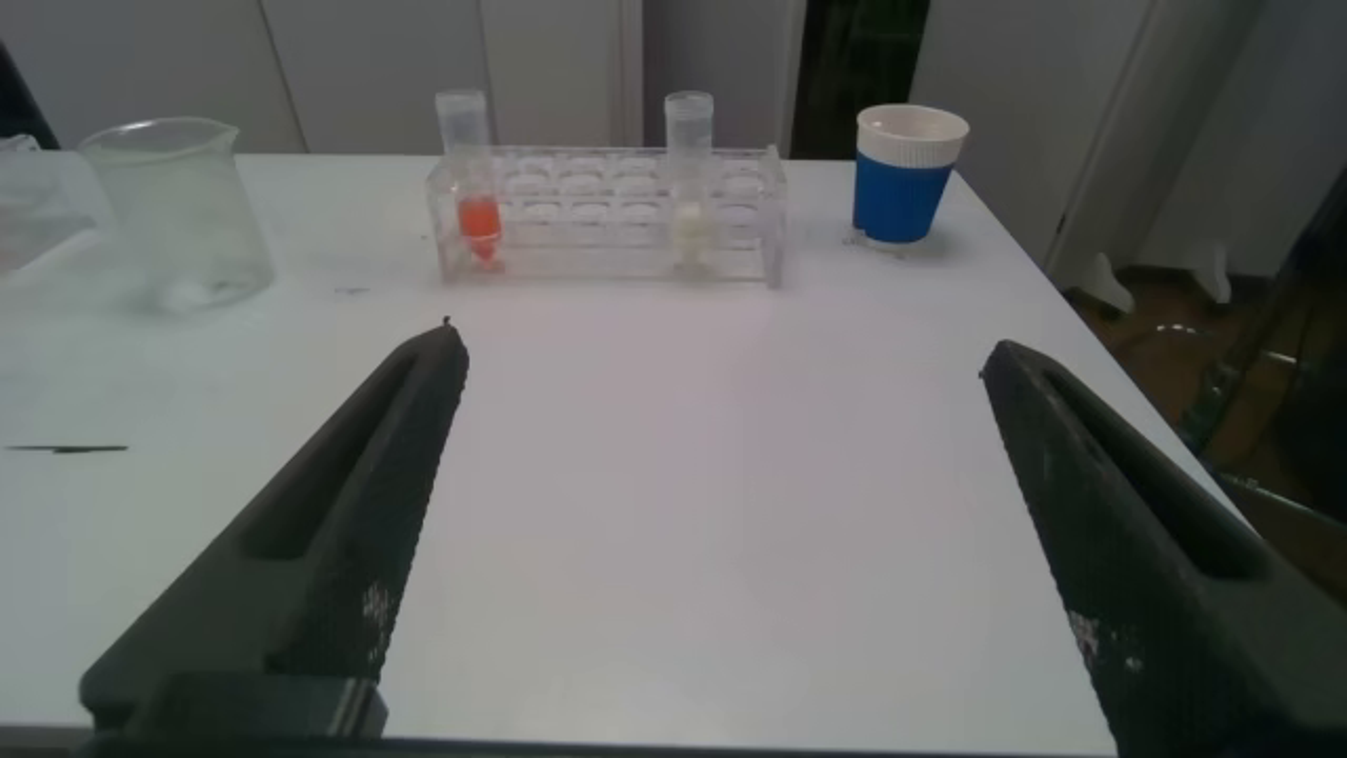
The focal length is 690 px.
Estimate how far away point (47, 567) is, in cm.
30.0
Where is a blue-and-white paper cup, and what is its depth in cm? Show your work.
Position in the image: (910, 135)
Endpoints: (907, 240), (914, 105)
Size in pixels = sqrt((914 - 907)^2 + (240 - 105)^2) = 135 px
Physical size ≈ 10.2 cm
Distance from the camera = focal length * physical size / size in pixels = 690 * 10.2 / 135 = 52.1 cm
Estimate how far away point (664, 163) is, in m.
0.479
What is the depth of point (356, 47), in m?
1.263
